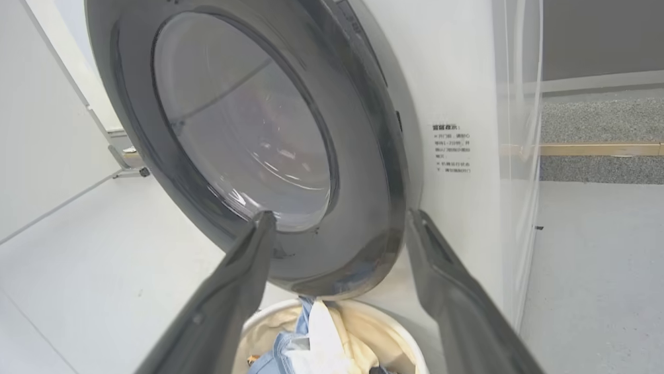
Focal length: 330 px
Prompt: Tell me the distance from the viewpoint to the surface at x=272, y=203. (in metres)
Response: It's roughly 0.501 m from the lens.

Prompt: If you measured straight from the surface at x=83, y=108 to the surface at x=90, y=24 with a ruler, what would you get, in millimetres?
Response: Roughly 1823 mm.

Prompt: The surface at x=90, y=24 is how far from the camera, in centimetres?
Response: It's 40.9 cm away.

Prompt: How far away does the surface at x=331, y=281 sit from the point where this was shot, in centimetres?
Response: It's roughly 42.3 cm from the lens.

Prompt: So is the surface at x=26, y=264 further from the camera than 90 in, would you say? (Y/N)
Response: N

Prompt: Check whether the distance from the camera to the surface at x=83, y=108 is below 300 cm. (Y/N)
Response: Y

